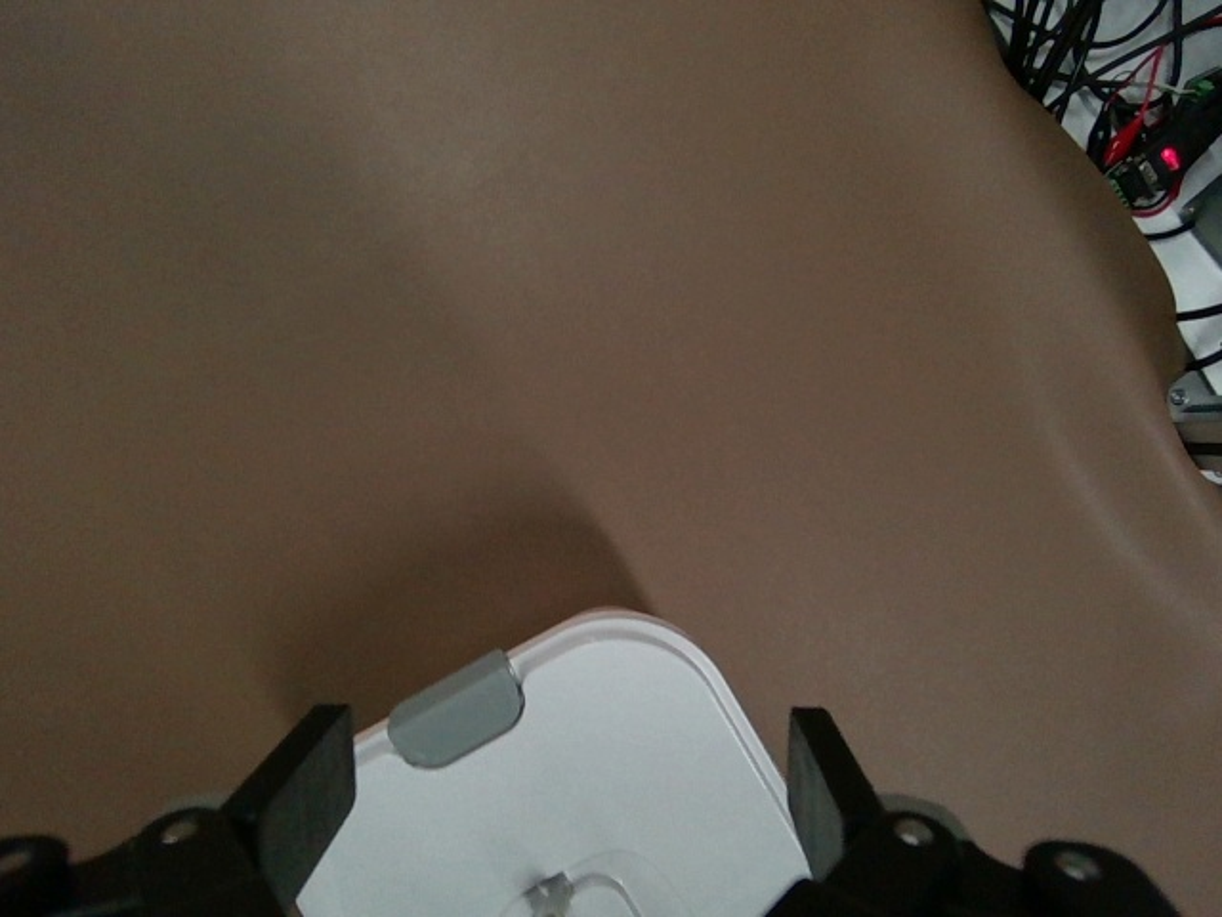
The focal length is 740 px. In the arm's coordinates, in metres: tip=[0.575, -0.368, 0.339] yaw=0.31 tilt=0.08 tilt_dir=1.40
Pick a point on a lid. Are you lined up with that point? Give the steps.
Lid: at (592, 774)
Where the gripper would land: (584, 551)
Error right in the picture ≈ 0.003 m
Error up in the picture ≈ -0.088 m
Picture right, in the arm's axes = (cos(yaw), sin(yaw)) = (cos(0.31), sin(0.31)) = (0.952, 0.305)
Picture up, in the arm's axes = (-sin(yaw), cos(yaw)) = (-0.305, 0.952)
Move = error right * picture right + error up * picture up = 0.003 * (0.952, 0.305) + (-0.088) * (-0.305, 0.952) = (0.030, -0.083) m
Goal = tip + move = (0.575, -0.368) + (0.030, -0.083) = (0.605, -0.451) m
Distance to move = sqrt(0.030^2 + (-0.083)^2) = 0.088 m
Lined up (within 0.02 m)? 0.088 >= 0.02, so no
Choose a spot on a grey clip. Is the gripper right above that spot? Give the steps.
Grey clip: at (472, 705)
Where the gripper would land: (584, 551)
Error right in the picture ≈ -0.052 m
Error up in the picture ≈ -0.051 m
Picture right, in the arm's axes = (cos(yaw), sin(yaw)) = (cos(0.31), sin(0.31)) = (0.952, 0.305)
Picture up, in the arm's axes = (-sin(yaw), cos(yaw)) = (-0.305, 0.952)
Move = error right * picture right + error up * picture up = -0.052 * (0.952, 0.305) + (-0.051) * (-0.305, 0.952) = (-0.034, -0.064) m
Goal = tip + move = (0.575, -0.368) + (-0.034, -0.064) = (0.541, -0.432) m
Distance to move = sqrt((-0.034)^2 + (-0.064)^2) = 0.072 m
Lined up (within 0.02 m)? 0.072 >= 0.02, so no
